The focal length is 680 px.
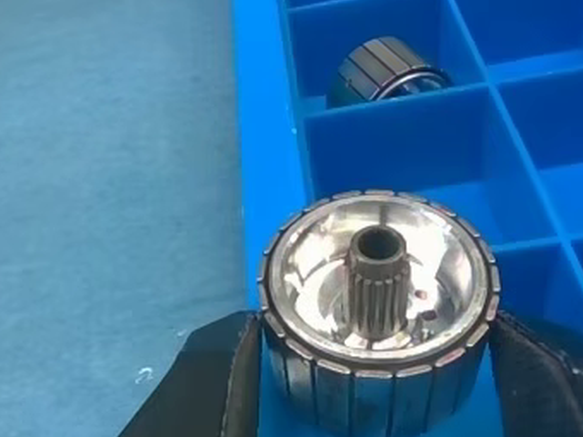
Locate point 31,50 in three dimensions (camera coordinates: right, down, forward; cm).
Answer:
(-11.6, -7.5, 30.5)

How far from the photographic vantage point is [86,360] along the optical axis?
7.11 inches

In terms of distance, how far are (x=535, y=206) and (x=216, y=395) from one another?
100mm

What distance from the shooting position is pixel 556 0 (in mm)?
226

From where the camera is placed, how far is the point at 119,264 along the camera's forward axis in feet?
0.669

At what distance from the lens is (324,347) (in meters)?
0.095

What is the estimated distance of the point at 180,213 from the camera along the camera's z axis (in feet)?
0.706

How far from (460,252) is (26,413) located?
0.125m

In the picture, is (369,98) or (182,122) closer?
(369,98)

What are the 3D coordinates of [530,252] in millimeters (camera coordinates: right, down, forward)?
(49, 7, 136)

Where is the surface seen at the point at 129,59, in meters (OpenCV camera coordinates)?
(-0.067, -0.066, 0.285)

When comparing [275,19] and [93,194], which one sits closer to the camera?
[275,19]

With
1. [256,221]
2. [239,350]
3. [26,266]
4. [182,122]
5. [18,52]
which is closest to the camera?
[239,350]

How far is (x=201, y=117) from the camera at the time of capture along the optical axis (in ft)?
0.816

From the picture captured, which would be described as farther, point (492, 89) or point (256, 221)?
point (492, 89)

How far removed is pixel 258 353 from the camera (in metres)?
0.095

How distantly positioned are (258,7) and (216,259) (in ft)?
0.246

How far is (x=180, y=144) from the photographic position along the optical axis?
0.239 metres

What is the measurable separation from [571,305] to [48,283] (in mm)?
148

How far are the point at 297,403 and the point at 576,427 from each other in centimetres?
4.6

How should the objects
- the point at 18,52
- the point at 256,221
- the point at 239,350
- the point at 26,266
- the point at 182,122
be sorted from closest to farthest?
the point at 239,350, the point at 256,221, the point at 26,266, the point at 182,122, the point at 18,52

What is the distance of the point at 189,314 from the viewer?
186 mm

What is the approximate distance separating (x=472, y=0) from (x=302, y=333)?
165 millimetres
